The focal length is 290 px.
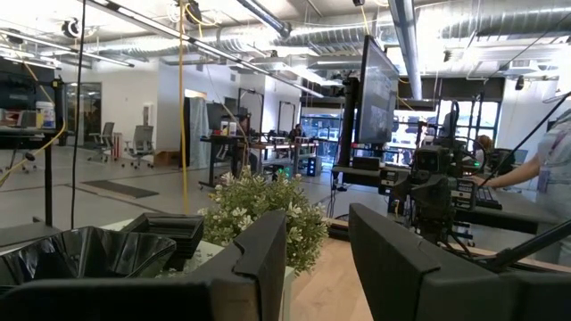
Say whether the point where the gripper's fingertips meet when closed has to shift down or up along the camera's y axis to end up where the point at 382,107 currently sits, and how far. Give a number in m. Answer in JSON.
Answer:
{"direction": "up", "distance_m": 0.304}

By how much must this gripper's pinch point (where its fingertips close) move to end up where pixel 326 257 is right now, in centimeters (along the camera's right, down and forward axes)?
(7.7, 19.4, 54.5)

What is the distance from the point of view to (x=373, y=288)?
83 mm

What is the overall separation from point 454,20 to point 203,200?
3.670 meters

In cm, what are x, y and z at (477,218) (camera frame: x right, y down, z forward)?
(69.6, 20.4, 105.0)

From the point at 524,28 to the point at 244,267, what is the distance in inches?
168.38

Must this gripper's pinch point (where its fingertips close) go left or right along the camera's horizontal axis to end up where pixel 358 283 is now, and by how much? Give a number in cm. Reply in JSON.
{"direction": "right", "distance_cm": 12.3}

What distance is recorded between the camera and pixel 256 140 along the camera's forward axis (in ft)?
15.851

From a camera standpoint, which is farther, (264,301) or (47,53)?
(47,53)

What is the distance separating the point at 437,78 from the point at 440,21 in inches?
58.25

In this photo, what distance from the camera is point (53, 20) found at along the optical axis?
418.2cm

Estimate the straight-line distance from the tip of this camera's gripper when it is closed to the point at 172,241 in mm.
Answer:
166

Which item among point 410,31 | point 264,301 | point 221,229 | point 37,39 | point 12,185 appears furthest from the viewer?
point 37,39

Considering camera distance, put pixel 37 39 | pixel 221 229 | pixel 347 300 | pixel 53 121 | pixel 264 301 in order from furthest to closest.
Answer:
pixel 37 39 → pixel 53 121 → pixel 347 300 → pixel 221 229 → pixel 264 301

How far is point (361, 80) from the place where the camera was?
3.898 feet

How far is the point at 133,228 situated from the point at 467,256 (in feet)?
2.373

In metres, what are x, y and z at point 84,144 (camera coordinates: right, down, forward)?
(-3.638, -0.330, 5.116)

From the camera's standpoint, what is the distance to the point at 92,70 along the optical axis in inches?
199.18

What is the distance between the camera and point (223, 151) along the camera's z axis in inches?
181.37

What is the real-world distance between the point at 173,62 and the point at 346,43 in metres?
3.084

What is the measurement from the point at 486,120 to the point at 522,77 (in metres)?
0.784

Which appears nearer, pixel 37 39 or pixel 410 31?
pixel 410 31

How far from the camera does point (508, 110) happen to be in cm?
445.8

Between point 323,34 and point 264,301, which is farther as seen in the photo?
point 323,34

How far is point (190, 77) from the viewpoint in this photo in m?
5.083

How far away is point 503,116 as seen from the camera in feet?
14.673

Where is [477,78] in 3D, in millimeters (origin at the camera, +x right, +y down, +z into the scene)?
(2903, -1291, 4373)
